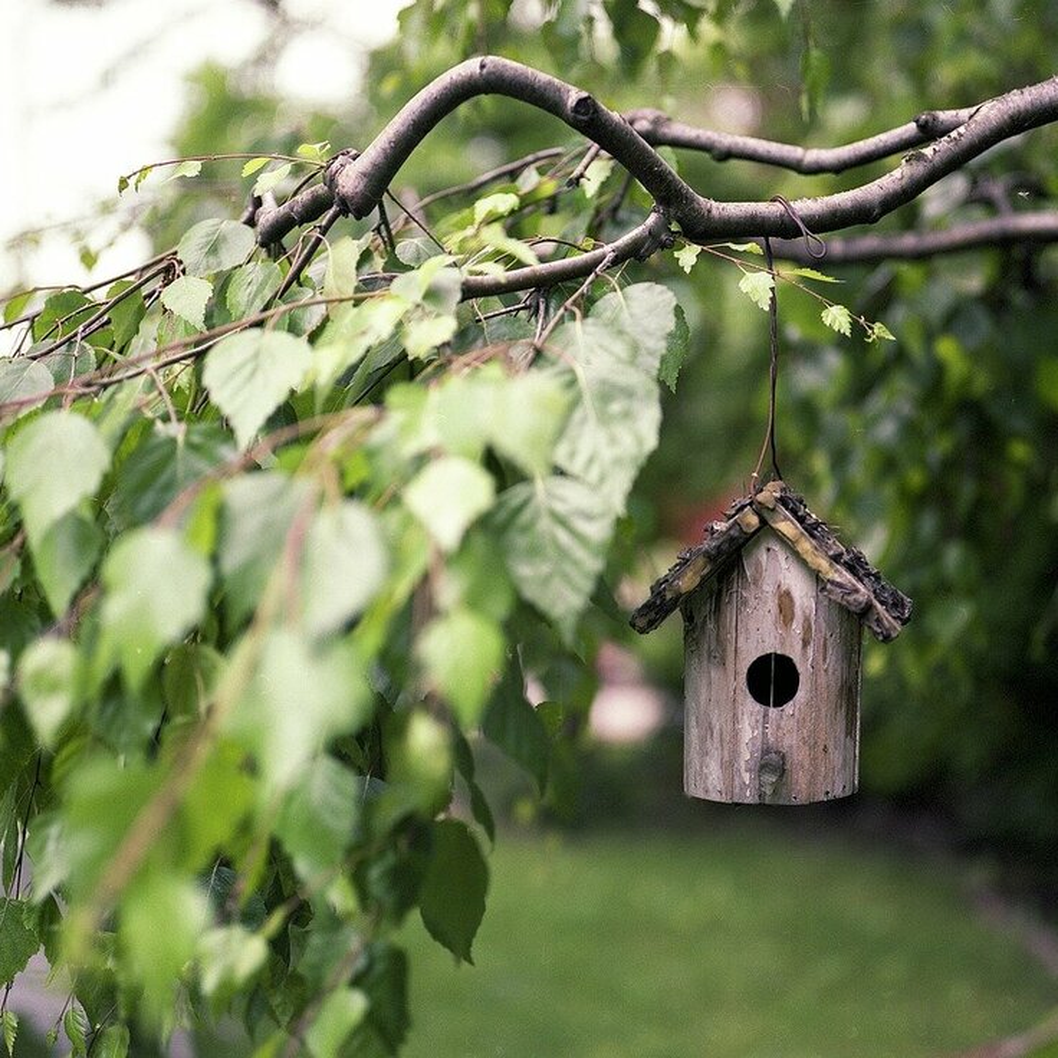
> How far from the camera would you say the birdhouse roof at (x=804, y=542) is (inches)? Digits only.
42.4
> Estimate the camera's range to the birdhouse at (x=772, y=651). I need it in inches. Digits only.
43.1
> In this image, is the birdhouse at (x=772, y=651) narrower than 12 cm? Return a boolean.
false
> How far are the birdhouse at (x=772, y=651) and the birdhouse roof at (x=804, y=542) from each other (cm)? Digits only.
6.8
